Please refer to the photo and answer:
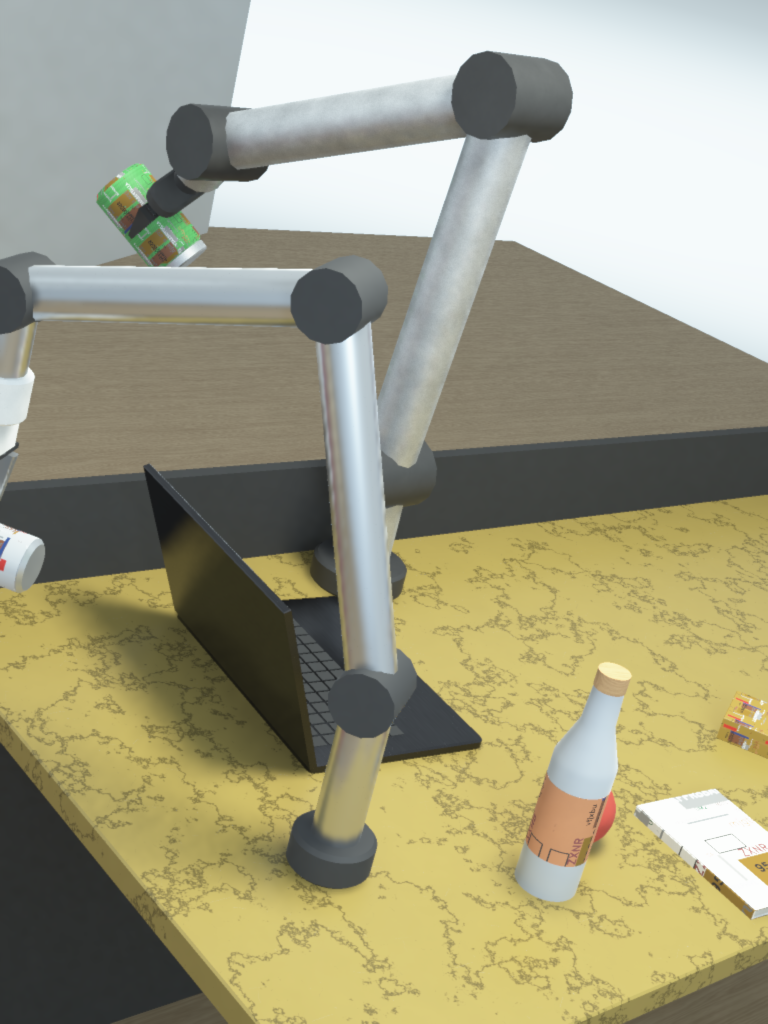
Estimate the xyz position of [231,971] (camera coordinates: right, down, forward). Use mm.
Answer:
(-123, 369, 1222)

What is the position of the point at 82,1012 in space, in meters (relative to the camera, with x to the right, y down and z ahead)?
(-0.419, 0.696, 2.114)

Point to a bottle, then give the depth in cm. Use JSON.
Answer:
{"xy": [574, 793], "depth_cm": 136.2}

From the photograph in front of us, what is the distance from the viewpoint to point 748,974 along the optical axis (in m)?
2.61

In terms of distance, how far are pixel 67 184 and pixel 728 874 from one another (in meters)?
4.23

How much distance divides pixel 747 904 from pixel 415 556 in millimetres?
733

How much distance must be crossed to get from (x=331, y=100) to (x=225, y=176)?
0.633 feet

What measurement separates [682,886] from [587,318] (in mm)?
5258

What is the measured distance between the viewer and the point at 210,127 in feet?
6.01

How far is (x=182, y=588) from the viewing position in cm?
166.9

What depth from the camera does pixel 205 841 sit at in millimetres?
1369

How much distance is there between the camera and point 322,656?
1.71m

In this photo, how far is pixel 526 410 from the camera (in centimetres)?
519.0

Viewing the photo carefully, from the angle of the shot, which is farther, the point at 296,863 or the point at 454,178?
the point at 454,178

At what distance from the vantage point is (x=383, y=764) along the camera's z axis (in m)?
1.55

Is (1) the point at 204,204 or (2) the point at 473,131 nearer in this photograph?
(2) the point at 473,131

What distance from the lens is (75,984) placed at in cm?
207.9

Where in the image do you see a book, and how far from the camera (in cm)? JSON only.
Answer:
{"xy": [715, 845], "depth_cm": 153.7}

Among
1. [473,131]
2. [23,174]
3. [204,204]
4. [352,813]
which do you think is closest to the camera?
[352,813]
